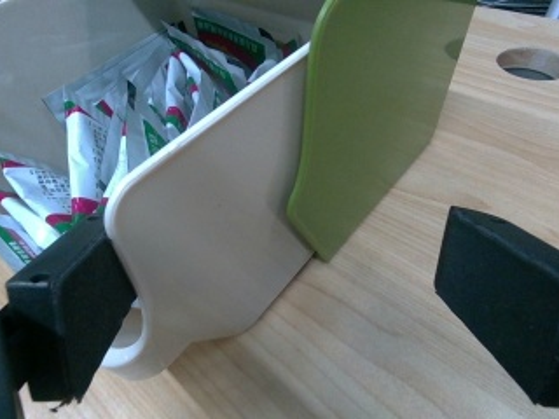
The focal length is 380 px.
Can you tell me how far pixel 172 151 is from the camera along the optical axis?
7.4cm

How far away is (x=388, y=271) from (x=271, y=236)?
0.083 meters

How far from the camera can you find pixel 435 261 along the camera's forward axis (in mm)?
193

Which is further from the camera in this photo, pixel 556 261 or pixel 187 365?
pixel 187 365

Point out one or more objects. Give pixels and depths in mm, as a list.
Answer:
- white wall (212, 227): 95 mm

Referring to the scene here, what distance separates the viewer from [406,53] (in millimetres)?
148

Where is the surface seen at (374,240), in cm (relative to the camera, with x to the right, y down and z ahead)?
(4.9, 1.6, 20.2)

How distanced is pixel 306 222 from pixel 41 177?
124 millimetres

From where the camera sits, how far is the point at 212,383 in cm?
15.6

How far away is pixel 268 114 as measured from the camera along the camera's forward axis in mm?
91

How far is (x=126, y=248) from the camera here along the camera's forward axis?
0.249ft

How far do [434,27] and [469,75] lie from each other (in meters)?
0.167

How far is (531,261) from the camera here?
0.243ft

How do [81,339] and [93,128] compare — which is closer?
[81,339]

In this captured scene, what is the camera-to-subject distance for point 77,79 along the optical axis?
177 mm

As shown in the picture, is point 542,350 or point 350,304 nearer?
point 542,350

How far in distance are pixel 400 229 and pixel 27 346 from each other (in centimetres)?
18.1

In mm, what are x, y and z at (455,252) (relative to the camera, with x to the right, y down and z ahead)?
(42, 10, 95)
